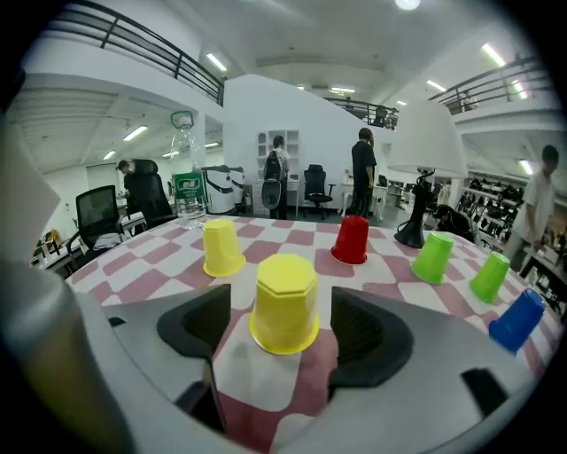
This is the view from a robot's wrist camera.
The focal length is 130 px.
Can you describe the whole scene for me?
A gripper reaches over a table with a checkered covering, where several colorful cups, a clear bottle and a lamp are set out. Behind it is a bright, white-walled indoor workspace with office chairs and several people. Railings run along an upper level.
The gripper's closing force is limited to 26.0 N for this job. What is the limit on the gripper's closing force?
The closing force is limited to 26.0 N.
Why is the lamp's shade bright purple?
The lamp's shade isn't purple; it is white.
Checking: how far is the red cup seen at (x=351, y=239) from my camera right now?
The red cup seen at (x=351, y=239) sits about 0.22 metres away.
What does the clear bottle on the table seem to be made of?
It seems to be made of transparent plastic.
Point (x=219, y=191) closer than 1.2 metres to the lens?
no
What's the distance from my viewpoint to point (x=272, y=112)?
Depth: 2.60 metres.
